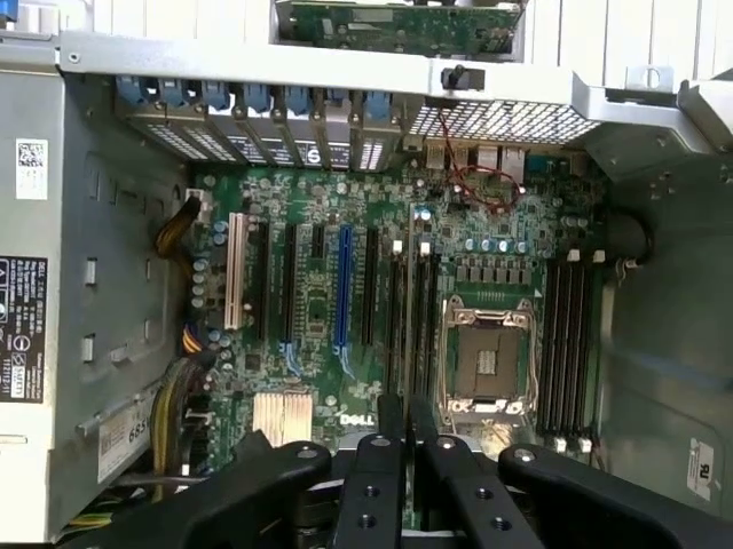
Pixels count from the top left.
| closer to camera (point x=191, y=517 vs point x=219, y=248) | point x=191, y=517 |
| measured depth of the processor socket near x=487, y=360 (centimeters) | 36 |
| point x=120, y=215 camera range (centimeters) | 25 |
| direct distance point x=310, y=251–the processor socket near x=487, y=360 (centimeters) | 16 |
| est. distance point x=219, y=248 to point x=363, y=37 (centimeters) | 19 |
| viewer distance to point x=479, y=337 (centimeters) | 36 |
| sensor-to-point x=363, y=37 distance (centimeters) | 32 |
